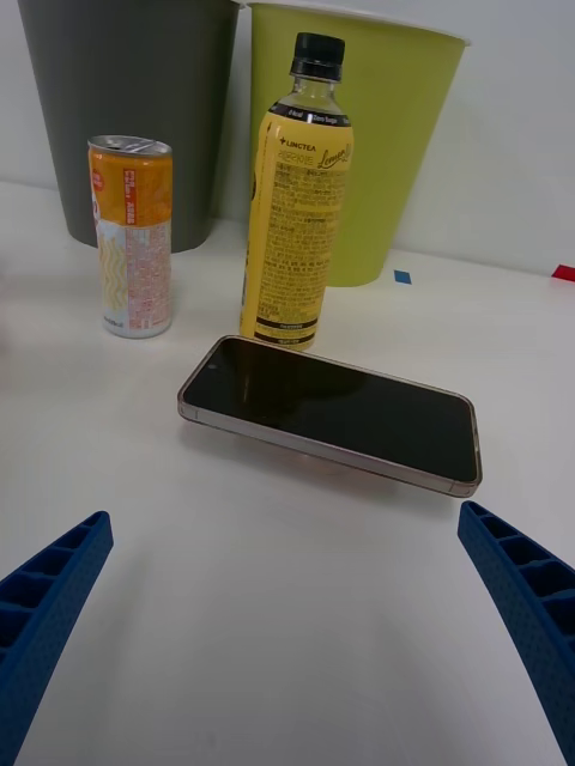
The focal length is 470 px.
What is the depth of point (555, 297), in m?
0.579
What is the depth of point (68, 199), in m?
0.478
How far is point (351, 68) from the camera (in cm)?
37.7
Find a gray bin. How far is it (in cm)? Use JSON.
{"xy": [133, 108], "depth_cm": 40.9}
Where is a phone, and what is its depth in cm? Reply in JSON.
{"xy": [328, 409], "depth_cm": 26.0}
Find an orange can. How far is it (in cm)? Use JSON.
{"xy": [133, 233], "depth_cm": 31.1}
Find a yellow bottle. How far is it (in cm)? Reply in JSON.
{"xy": [297, 204], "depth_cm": 30.2}
